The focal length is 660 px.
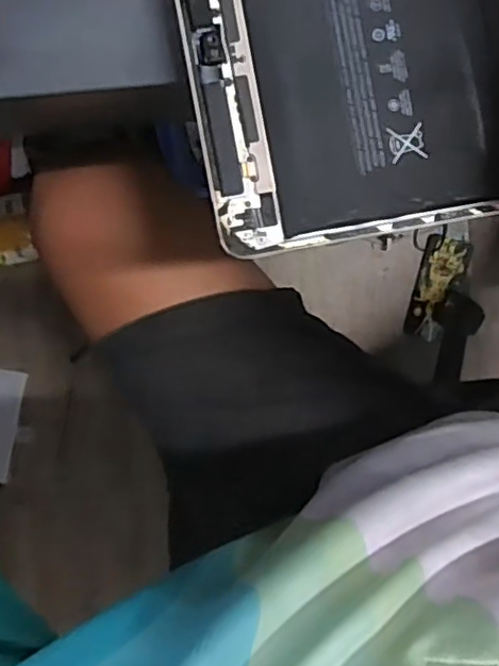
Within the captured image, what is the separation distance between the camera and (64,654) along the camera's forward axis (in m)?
0.237

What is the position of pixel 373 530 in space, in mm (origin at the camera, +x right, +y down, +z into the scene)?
(59, 89, 328)

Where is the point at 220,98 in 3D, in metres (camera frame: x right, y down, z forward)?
(-0.011, -0.090, 0.241)

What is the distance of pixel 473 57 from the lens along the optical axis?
0.238 m

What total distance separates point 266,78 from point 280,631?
205 millimetres

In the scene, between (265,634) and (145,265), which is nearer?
(265,634)

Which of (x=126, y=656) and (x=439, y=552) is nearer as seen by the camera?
(x=126, y=656)

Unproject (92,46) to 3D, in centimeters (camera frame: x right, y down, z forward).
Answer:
(-6.5, -11.8, 25.8)

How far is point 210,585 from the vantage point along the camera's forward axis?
310 millimetres

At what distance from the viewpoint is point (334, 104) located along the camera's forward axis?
9.55 inches

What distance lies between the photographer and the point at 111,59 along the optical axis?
0.262 m

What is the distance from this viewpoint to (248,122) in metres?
0.244

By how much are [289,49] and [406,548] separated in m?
0.233

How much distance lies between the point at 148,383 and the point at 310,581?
0.251 meters

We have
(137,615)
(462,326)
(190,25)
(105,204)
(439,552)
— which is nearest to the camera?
(190,25)

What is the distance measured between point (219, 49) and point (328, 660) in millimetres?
223

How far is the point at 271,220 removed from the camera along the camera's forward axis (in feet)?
0.839

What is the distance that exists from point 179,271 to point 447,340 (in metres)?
0.553

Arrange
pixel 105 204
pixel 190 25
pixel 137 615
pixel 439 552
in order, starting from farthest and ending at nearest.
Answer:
1. pixel 105 204
2. pixel 439 552
3. pixel 137 615
4. pixel 190 25

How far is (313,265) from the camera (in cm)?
99.2

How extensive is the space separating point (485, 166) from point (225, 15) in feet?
0.384

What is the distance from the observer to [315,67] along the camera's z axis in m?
0.240

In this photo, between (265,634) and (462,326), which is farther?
(462,326)
